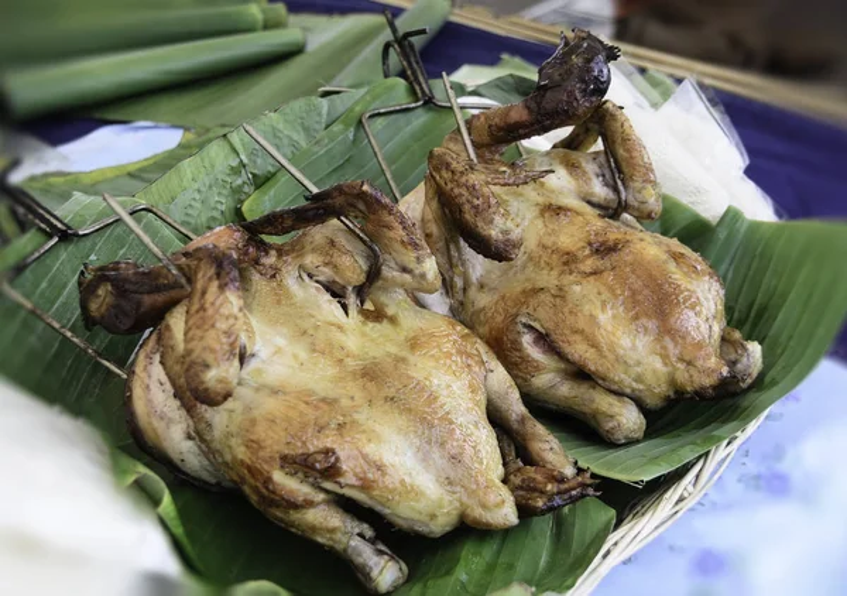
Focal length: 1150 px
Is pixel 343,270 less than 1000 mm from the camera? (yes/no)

yes

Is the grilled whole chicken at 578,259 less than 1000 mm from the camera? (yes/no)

yes

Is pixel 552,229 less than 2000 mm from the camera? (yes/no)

yes

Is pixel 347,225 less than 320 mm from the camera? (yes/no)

no

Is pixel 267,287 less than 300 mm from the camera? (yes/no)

no

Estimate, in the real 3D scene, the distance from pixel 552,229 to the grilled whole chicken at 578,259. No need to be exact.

3 cm

